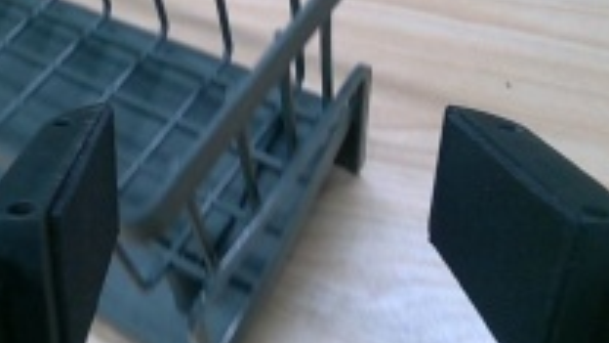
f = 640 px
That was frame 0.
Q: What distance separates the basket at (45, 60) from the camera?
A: 23 centimetres
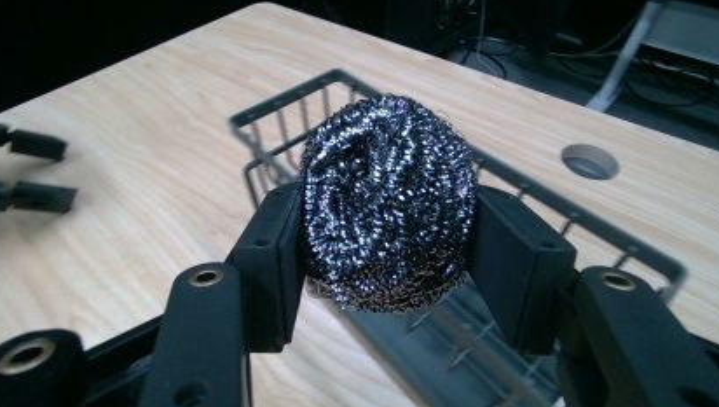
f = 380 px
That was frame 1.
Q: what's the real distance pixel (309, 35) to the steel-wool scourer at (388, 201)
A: 51 centimetres
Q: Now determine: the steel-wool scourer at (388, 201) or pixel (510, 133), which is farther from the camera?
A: Pixel (510, 133)
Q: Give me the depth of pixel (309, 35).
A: 53 centimetres
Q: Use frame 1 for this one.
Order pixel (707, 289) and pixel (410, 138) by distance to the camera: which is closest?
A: Pixel (410, 138)
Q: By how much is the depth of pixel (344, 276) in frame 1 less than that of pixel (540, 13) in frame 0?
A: 19 centimetres
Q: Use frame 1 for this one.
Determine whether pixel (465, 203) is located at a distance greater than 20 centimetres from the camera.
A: No
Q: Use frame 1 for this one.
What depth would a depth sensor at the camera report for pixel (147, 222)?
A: 32 centimetres
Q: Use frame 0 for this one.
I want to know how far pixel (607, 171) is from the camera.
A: 23 centimetres
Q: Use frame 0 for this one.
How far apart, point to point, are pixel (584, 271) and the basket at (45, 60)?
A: 21 centimetres
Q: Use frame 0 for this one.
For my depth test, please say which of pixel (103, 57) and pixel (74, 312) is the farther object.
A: Pixel (103, 57)
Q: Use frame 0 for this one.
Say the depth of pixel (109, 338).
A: 20 centimetres
